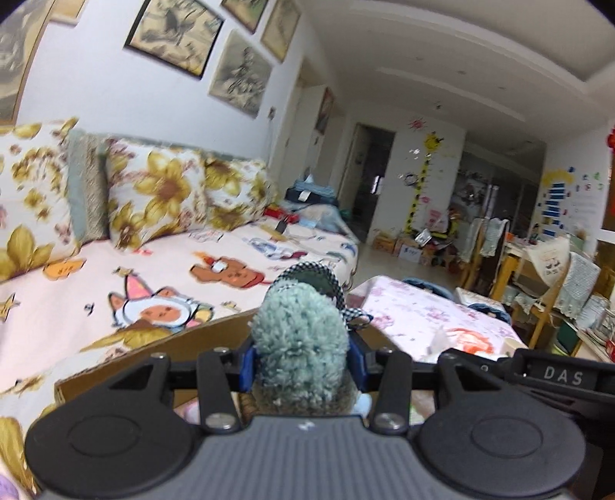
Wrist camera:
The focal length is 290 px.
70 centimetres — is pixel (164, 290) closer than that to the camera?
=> Yep.
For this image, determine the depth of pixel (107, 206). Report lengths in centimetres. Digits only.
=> 70.9
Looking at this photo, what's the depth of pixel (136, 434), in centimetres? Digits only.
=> 4.9
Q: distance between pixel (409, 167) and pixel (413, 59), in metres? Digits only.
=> 1.638
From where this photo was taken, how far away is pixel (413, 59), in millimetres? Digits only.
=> 1937
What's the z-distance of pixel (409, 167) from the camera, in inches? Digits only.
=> 135.1
